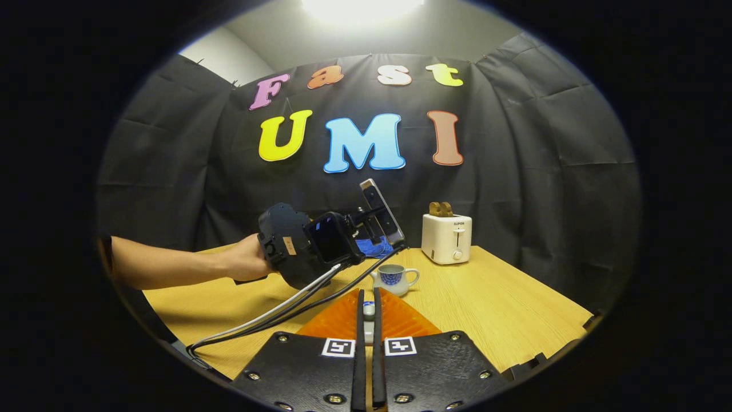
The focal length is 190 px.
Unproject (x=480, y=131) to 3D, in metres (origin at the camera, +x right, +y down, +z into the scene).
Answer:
(0.571, -0.453, 0.700)

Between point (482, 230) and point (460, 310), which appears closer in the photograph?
point (460, 310)

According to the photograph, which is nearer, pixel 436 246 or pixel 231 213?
pixel 436 246

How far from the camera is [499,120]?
2.111 feet

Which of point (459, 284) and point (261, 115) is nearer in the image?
point (459, 284)

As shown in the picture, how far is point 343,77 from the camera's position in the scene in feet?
2.59

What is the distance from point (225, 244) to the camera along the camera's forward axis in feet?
2.63

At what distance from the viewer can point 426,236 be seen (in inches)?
24.77

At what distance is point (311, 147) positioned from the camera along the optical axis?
77.8 cm

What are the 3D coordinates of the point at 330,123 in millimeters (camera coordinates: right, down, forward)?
(-170, -475, 773)

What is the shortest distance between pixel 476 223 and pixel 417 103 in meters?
0.71

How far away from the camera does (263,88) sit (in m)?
0.79

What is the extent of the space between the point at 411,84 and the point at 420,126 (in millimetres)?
335

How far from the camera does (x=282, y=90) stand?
0.80 meters

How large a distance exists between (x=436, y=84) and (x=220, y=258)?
3.864 ft

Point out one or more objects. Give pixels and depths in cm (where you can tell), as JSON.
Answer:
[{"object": "bare forearm", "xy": [166, 266]}, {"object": "toaster", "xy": [446, 237], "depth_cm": 50.5}, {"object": "small teapot lid", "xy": [369, 311]}]

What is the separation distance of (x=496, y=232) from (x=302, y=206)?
0.91 m

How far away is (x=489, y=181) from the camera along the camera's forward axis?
27.34 inches
